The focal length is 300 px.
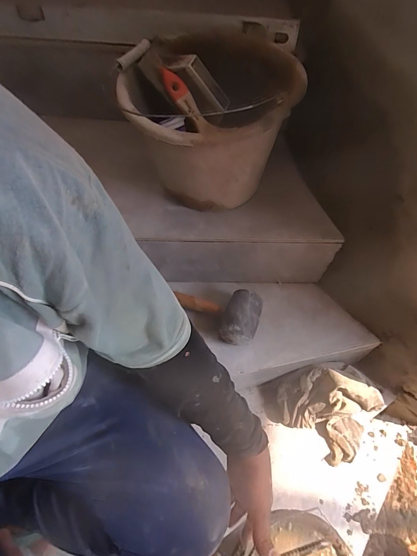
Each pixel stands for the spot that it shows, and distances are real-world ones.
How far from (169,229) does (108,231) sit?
31.1 cm

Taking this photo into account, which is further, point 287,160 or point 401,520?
point 401,520

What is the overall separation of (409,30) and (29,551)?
1.17 meters

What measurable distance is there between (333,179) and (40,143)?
523 millimetres

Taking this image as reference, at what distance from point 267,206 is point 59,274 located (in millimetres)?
459

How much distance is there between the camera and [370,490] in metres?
0.74

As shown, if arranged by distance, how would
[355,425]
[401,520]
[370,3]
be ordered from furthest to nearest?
[401,520] → [355,425] → [370,3]

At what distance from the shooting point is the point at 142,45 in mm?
467

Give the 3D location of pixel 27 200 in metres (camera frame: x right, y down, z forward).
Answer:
(-0.107, -0.046, 0.177)

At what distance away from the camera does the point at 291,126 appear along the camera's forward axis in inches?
23.61

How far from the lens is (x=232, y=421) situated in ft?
1.28

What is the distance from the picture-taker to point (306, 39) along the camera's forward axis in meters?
0.67

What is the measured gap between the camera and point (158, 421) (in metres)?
0.40

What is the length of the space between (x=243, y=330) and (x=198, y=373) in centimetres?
17.8

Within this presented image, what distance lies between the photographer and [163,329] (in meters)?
0.33

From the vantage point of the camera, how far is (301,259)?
595 millimetres

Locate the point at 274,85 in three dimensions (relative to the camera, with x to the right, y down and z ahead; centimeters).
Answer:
(11.8, -34.3, 53.2)

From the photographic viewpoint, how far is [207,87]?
480mm

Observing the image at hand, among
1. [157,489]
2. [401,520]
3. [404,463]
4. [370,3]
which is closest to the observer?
[157,489]

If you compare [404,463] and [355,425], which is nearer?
[355,425]

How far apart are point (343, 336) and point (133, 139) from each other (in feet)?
1.82

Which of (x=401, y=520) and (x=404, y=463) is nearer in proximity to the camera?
(x=401, y=520)

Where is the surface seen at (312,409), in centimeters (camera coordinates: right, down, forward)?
(21.7, 27.3, 61.9)
